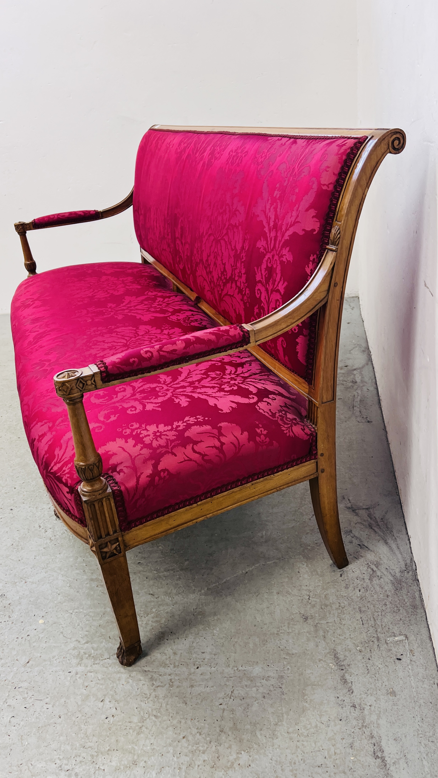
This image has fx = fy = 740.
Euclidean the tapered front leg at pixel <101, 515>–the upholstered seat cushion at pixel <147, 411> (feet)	0.9
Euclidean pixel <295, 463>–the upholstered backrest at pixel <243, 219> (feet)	2.0
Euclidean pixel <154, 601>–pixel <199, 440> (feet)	1.7
